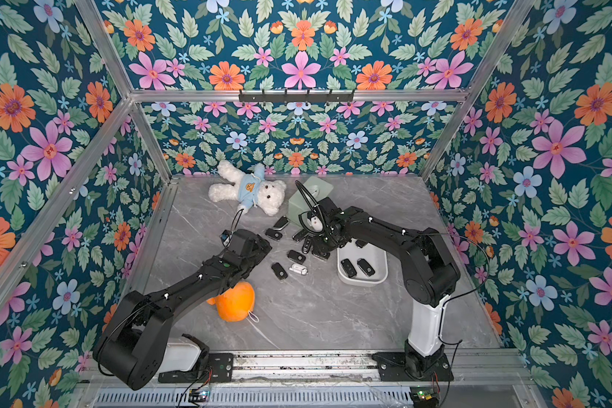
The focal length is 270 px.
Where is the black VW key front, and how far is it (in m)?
(280, 274), 0.919 m
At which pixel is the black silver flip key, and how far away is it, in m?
(283, 222), 1.047 m
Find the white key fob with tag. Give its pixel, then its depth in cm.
(302, 270), 93.1 cm
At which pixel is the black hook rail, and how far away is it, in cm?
(309, 98), 93.4 cm
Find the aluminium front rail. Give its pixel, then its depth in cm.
(310, 367), 76.2 cm
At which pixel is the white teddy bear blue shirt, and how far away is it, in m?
(253, 190), 1.067 m
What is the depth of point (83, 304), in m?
0.77
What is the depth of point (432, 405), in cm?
70.4
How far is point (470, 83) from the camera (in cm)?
92.0
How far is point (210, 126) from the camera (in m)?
1.07
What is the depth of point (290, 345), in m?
0.80
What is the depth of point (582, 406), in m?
0.62
